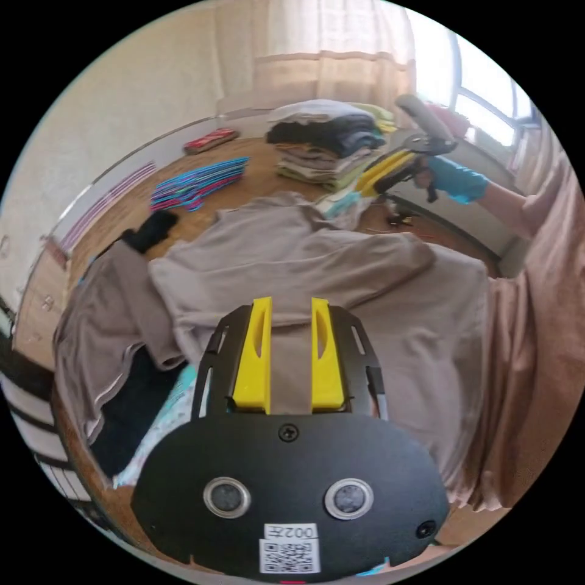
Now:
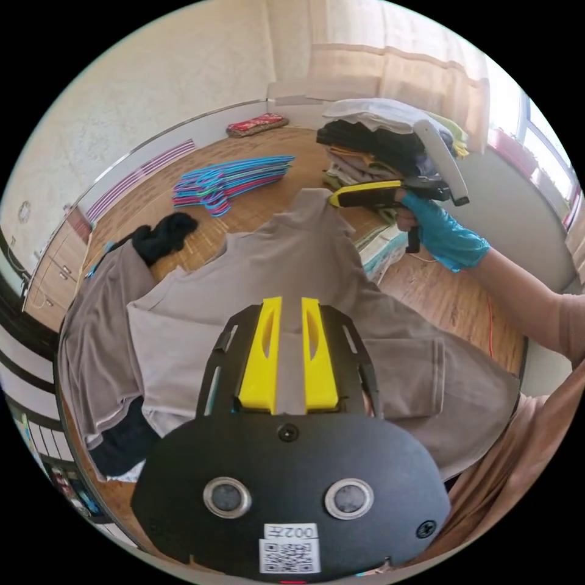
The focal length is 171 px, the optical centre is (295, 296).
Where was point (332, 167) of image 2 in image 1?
[281, 161]
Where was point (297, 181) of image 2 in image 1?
[256, 177]
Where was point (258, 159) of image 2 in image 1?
[222, 162]
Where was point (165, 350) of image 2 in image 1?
[167, 296]
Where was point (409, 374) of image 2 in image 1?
[362, 262]
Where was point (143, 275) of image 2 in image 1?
[138, 261]
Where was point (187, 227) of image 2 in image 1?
[170, 221]
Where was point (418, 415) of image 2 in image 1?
[381, 284]
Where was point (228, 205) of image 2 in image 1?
[202, 201]
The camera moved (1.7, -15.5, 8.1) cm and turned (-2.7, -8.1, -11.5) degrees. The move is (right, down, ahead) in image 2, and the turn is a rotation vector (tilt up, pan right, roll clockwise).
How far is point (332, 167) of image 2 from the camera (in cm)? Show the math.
Same point in image 1: (281, 161)
Lens distortion: too large to triangulate
Depth ~ 46.6 cm
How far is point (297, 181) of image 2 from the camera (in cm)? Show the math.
Same point in image 1: (256, 177)
Lens distortion: too large to triangulate
Depth ~ 55.7 cm
